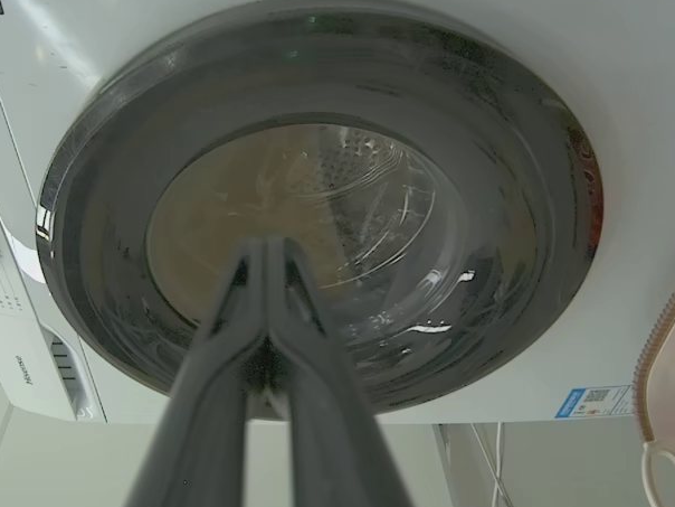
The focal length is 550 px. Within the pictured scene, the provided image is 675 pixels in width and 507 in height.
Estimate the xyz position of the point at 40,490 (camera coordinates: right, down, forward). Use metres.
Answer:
(-0.708, 0.568, 1.257)

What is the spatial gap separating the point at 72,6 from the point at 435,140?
0.28 m

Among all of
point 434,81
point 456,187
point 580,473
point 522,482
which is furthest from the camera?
point 522,482

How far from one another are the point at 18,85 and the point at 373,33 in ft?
0.88

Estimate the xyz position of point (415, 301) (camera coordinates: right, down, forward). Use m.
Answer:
(0.080, 0.049, 0.612)

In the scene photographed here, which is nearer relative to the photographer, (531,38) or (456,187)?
(531,38)

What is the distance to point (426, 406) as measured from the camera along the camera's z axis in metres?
0.73

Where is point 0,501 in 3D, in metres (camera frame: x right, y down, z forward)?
(-0.789, 0.586, 1.220)

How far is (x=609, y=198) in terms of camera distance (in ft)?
1.73

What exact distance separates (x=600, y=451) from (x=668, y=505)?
43.4cm

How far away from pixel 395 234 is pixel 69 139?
0.33m

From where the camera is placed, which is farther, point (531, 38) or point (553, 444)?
point (553, 444)

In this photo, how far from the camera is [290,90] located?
383mm

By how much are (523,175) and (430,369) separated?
259 millimetres

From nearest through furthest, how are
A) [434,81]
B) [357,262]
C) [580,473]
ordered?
[434,81]
[357,262]
[580,473]

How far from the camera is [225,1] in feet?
1.20

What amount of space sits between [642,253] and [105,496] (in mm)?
1227

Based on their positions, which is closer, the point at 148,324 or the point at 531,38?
the point at 531,38

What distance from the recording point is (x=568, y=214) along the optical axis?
0.48 metres

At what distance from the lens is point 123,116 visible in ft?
1.20

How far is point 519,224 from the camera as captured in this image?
0.49 metres

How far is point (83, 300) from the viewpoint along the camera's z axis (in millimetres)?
498

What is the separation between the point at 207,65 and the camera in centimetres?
34.8
